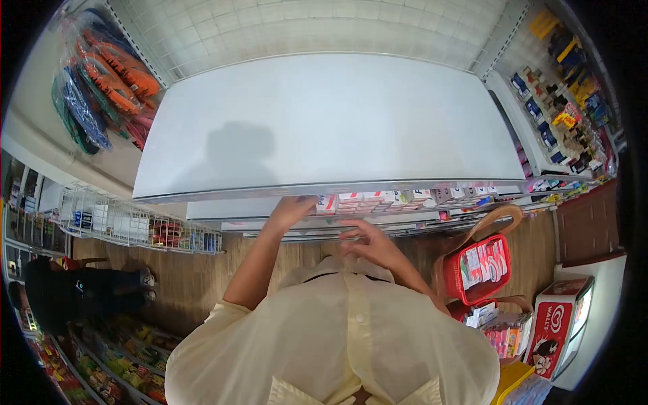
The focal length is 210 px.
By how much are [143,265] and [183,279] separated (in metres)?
0.472

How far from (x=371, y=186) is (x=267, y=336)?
251 millimetres

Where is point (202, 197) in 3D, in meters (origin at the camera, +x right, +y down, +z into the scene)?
(-0.191, -0.006, 0.318)

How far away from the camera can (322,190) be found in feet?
1.025

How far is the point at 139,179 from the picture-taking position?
332 mm

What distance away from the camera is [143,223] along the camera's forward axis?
0.665 meters

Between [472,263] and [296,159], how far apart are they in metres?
0.991

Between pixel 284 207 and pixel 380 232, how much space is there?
206 mm

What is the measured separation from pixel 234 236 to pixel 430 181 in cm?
139.4

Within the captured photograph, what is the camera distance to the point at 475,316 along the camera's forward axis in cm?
60.9

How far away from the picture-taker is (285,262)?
1.383 metres

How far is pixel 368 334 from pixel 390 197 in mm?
298

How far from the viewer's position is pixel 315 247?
4.608ft

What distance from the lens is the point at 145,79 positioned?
1.068 ft

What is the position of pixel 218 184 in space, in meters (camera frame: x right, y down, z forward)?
(-0.159, -0.027, 0.317)

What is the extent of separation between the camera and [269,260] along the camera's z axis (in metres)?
0.393

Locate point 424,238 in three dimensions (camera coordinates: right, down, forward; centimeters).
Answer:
(79.1, 26.7, 133.4)

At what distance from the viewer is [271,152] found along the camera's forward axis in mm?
321
